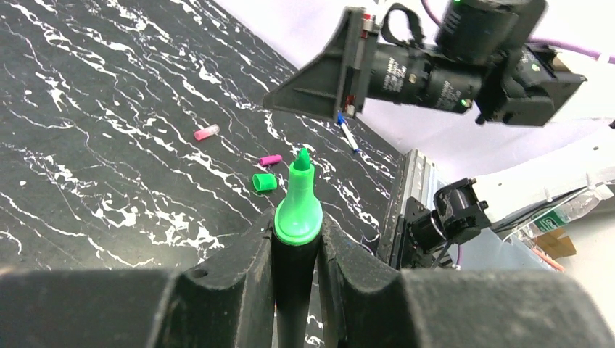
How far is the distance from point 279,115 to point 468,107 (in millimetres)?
359

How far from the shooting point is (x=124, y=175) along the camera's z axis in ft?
1.209

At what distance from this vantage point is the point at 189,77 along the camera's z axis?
52.4 centimetres

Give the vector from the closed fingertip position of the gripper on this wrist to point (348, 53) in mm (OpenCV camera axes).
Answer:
(43, -125, 121)

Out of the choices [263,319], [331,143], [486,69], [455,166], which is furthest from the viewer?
[455,166]

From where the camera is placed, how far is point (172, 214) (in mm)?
374

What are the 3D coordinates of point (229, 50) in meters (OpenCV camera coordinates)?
(-0.146, -0.256, 0.631)

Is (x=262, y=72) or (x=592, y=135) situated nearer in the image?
(x=592, y=135)

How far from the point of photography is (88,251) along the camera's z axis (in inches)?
12.02

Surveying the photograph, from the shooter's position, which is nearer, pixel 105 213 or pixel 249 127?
pixel 105 213

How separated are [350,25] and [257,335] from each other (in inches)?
9.80

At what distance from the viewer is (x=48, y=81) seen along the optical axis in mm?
384

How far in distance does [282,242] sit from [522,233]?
0.962 m

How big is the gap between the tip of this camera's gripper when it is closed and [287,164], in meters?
0.384

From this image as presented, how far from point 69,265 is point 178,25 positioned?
47.3cm

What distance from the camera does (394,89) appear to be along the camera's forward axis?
0.307 metres

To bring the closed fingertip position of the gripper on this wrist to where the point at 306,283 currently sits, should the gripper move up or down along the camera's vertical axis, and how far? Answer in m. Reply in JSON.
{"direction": "down", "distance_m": 0.024}

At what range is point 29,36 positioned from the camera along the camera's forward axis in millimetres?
406

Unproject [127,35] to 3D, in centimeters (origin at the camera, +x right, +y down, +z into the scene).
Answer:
(-28.3, -22.9, 50.2)

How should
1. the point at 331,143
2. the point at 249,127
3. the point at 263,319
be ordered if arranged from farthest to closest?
the point at 331,143 > the point at 249,127 > the point at 263,319

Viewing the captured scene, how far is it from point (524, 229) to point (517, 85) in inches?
27.65

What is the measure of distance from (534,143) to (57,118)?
87.8 centimetres

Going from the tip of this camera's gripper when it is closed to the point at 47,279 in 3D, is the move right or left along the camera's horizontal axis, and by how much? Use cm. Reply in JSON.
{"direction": "left", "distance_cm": 2.5}

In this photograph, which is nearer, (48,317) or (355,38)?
(48,317)

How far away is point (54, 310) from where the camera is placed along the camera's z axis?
1.24 inches

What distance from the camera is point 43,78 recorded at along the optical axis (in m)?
0.383

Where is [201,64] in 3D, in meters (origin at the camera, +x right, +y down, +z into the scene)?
(-0.179, -0.201, 0.559)
